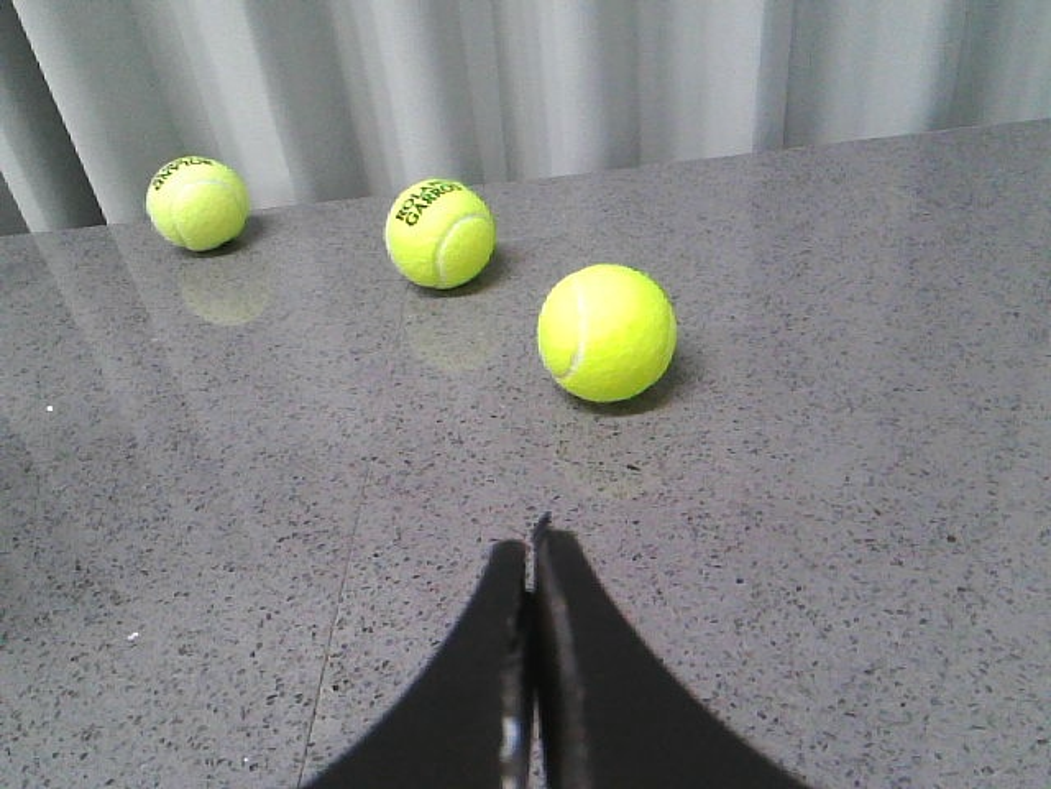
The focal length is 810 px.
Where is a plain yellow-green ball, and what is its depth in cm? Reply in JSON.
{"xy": [608, 319], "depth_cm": 36.7}
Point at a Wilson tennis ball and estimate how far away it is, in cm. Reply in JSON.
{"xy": [194, 196], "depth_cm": 56.3}
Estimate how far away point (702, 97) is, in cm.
64.2
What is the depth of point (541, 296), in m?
0.496
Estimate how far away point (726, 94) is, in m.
0.637
